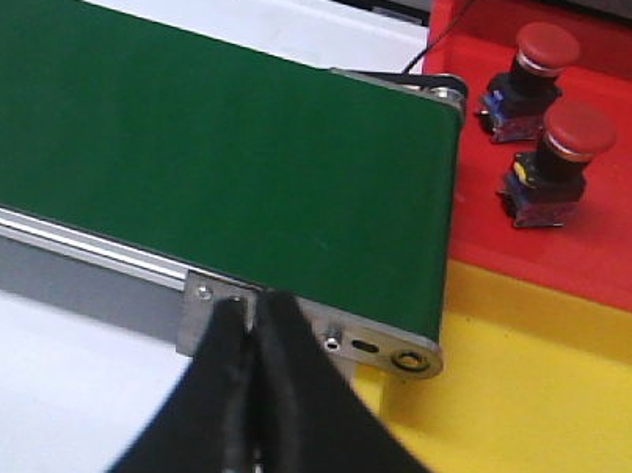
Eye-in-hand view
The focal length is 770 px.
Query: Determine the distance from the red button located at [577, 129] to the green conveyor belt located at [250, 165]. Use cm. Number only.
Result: 18.0
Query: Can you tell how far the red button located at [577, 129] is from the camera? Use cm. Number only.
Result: 41.4
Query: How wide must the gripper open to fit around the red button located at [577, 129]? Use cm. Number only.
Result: 3.6
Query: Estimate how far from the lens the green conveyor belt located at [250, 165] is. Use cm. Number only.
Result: 37.5
